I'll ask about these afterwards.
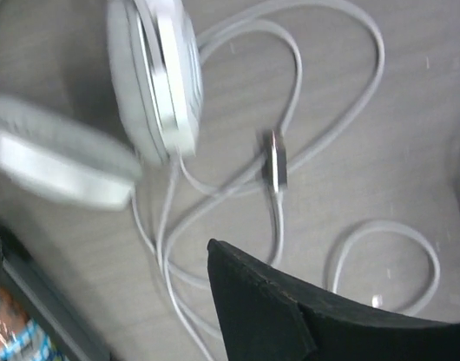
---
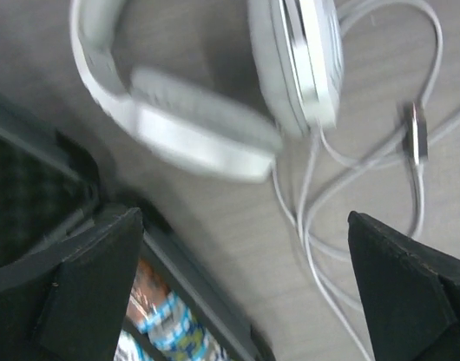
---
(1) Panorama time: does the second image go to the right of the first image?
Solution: no
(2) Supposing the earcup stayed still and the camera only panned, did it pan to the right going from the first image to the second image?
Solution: no
